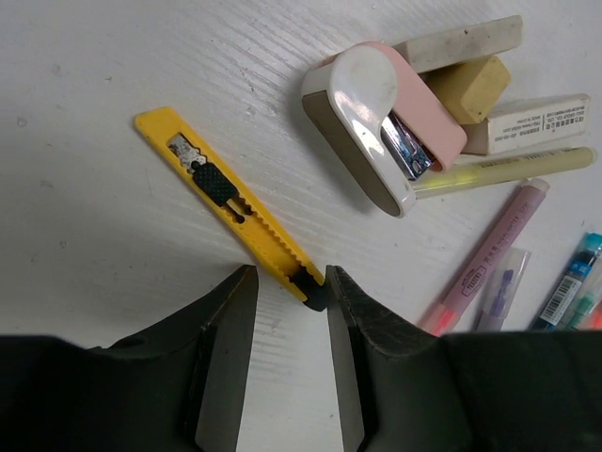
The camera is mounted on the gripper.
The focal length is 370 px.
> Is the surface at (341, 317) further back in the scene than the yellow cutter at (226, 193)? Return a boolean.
false
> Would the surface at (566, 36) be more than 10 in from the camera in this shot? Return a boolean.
false
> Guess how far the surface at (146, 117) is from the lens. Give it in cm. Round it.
12
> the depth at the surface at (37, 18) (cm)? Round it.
11
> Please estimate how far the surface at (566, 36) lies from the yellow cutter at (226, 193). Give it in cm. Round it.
18
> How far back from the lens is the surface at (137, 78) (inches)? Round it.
5
